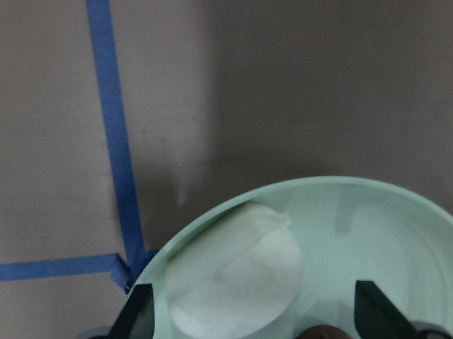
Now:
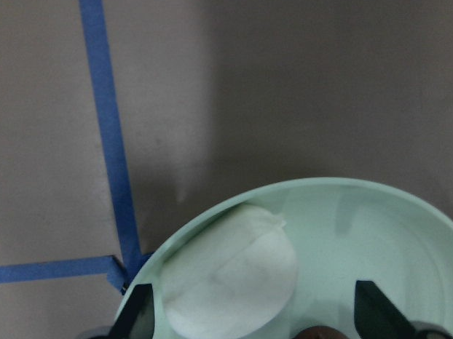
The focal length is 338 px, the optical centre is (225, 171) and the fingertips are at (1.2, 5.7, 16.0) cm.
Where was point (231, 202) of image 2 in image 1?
[238, 200]
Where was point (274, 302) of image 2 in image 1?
[279, 301]
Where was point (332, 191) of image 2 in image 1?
[336, 190]
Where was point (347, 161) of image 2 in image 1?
[351, 160]
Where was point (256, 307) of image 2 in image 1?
[261, 305]
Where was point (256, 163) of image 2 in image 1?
[260, 162]
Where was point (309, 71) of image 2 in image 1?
[314, 70]
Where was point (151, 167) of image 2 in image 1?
[156, 165]
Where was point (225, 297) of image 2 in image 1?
[230, 295]
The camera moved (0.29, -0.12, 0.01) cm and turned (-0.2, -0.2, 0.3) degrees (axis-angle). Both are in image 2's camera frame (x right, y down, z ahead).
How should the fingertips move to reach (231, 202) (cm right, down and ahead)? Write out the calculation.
Match in image 1: (238, 200)
Lens distortion: small
Corrected for the turn = (238, 200) rotated by (0.2, 0.2, -0.3) degrees = (239, 199)
Shift in x = 239 - 231 = 8 px, too small to triangulate
Depth by eye ≈ 14.4 cm
Right of the camera = (x - centre x) * depth / focal length = (231 - 225) * 14.4 / 338 = 0.3 cm
Down from the camera = (y - centre y) * depth / focal length = (202 - 171) * 14.4 / 338 = 1.3 cm
From the fingertips = (right, down, depth) - fingertips = (0.3, 1.3, 14.4) - (1.2, 5.7, 16.0) = (-0.9, -4.4, -1.6) cm
Is that point where the fingertips would close? no
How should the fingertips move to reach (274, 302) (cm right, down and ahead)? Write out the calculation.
Match in image 1: (279, 301)
Lens distortion: small
Corrected for the turn = (279, 301) rotated by (0.2, 0.2, -0.3) degrees = (281, 299)
Shift in x = 281 - 274 = 7 px, too small to triangulate
Depth by eye ≈ 14.4 cm
Right of the camera = (x - centre x) * depth / focal length = (274 - 225) * 14.4 / 338 = 2.1 cm
Down from the camera = (y - centre y) * depth / focal length = (302 - 171) * 14.4 / 338 = 5.6 cm
From the fingertips = (right, down, depth) - fingertips = (2.1, 5.6, 14.4) - (1.2, 5.7, 16.0) = (0.9, -0.1, -1.6) cm
Is that point where the fingertips would close? yes
